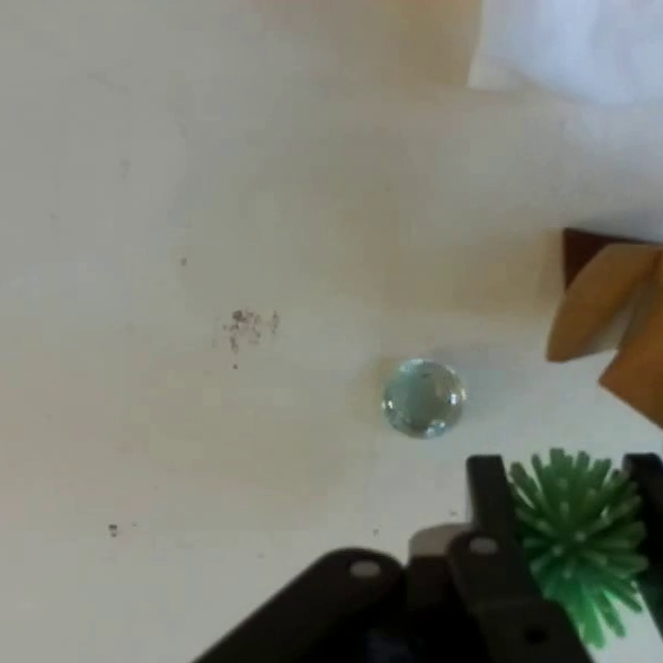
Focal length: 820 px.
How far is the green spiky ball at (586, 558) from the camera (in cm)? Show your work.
Real span ≈ 3.9 cm
Opposite edges: (566, 450), (603, 646)
Span in pixels = sqrt((603 - 566)^2 + (646 - 450)^2) = 199 px
Depth = focal length * real span / span in pixels = 820 * 3.9 / 199 = 16.1 cm
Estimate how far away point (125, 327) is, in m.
0.19
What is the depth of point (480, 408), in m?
0.20
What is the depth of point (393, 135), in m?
0.18
